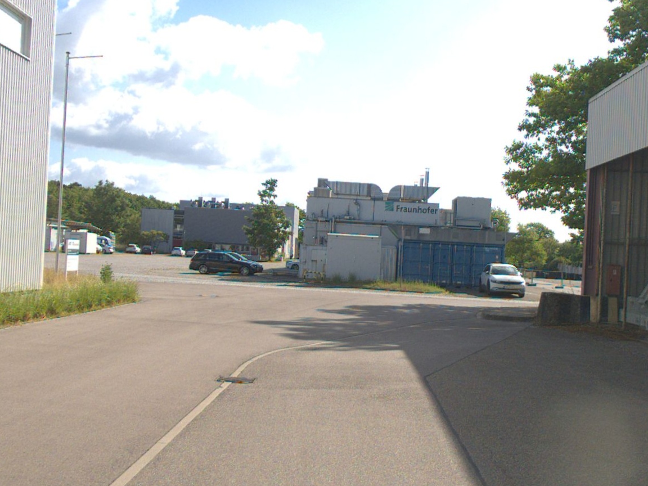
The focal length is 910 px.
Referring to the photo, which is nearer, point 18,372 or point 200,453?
point 200,453

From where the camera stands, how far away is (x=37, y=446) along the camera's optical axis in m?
7.30

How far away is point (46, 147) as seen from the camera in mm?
24199

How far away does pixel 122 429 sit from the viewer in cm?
820

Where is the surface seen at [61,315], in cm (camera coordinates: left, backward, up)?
(518, -1811, -136)

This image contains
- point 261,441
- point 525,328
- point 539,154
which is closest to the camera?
point 261,441

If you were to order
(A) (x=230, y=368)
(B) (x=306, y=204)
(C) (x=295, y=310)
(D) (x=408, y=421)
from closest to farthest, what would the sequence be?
(D) (x=408, y=421), (A) (x=230, y=368), (C) (x=295, y=310), (B) (x=306, y=204)

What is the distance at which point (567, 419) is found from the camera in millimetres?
8947

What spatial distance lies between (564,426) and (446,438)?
138cm

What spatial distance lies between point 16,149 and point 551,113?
17784 mm

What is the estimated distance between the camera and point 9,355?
12554 millimetres

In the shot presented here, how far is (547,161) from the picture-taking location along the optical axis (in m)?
33.3

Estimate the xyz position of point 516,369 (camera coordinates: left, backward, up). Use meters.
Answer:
(-2.76, -12.94, -1.74)

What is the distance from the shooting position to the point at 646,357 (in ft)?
49.7

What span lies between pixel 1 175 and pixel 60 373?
11.2 metres

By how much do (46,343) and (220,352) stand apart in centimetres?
269

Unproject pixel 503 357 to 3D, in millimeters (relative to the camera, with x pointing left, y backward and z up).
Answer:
(-2898, -14516, -1753)

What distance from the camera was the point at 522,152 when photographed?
34.2 metres

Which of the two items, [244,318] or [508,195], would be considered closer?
[244,318]

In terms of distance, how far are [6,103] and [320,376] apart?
41.6 ft

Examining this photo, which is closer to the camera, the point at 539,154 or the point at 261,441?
the point at 261,441

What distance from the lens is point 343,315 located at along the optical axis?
932 inches

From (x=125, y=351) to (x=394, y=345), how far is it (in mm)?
5113
